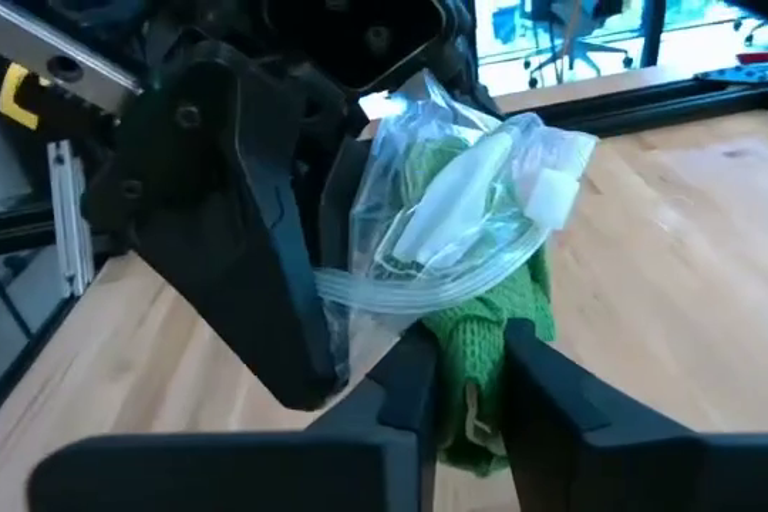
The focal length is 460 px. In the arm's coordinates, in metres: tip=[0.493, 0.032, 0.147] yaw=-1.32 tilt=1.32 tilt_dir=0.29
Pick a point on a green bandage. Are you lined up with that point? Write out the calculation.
Green bandage: pixel (495, 334)
Going straight down, the gripper lands at: (468, 336)
Error right in the picture ≈ 0.006 m
Error up in the picture ≈ -0.013 m
Picture right, in the arm's axes = (cos(yaw), sin(yaw)) = (cos(-1.32), sin(-1.32)) = (0.248, -0.969)
Picture up, in the arm's axes = (-sin(yaw), cos(yaw)) = (0.969, 0.248)
Move = error right * picture right + error up * picture up = 0.006 * (0.248, -0.969) + (-0.013) * (0.969, 0.248) = (-0.011, -0.009) m
New position = tip + move = (0.493, 0.032) + (-0.011, -0.009) = (0.482, 0.023) m
Length of the move = sqrt((-0.011)^2 + (-0.009)^2) = 0.014 m
Lined up (within 0.02 m)? 0.014 < 0.02, so yes
